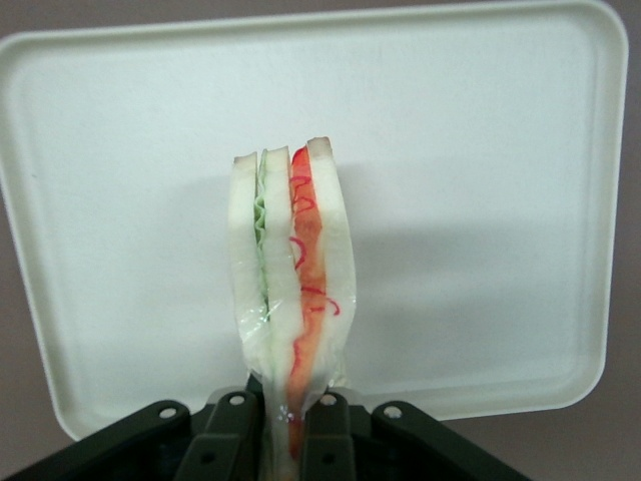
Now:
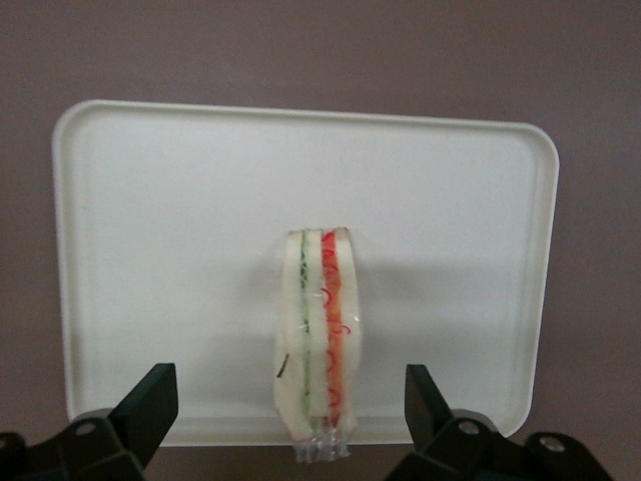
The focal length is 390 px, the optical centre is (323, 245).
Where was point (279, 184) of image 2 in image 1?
[266, 119]
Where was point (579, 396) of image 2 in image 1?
out of view
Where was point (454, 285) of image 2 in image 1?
[497, 222]
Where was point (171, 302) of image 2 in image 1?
[155, 278]
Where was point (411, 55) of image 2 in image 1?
out of view
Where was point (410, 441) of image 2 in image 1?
[458, 416]
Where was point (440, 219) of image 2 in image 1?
[472, 141]
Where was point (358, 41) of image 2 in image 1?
out of view
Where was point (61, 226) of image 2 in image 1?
[11, 201]
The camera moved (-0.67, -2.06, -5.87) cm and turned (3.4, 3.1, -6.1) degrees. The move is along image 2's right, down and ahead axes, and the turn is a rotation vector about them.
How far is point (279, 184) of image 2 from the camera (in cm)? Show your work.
Match in image 1: (266, 119)
Lens distortion: small
With the camera's turn undone = (266, 119) rotated by (-3.4, -3.1, 6.1) degrees = (258, 137)
Parallax in y = 137 - 184 = -47 px
Pixels from centre = 137 - 245 = -108 px
Depth = (focal length * move down - pixels from centre * move ahead) / parallax = (390 * (-2.06) - (-108) * (-5.87)) / (-47) = (-803.4 - 633.96) / (-47) = -1437.36 / (-47) = 30.6 cm
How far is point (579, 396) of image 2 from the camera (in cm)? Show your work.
Match in image 1: out of view, so can't triangulate
Depth ≈ 34.5 cm
